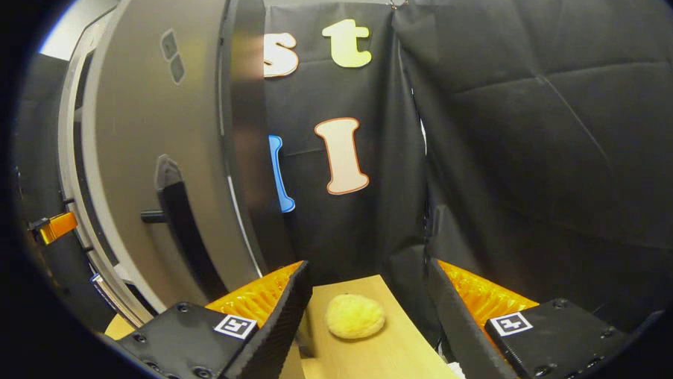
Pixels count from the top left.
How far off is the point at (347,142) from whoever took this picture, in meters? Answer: 0.913 m.
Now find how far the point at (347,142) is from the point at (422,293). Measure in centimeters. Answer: 85.9 cm.
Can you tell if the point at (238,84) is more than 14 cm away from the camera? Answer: Yes.
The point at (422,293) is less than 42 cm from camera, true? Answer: No.
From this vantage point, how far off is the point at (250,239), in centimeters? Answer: 36.5 cm.
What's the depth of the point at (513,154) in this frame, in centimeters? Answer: 48.0 cm.
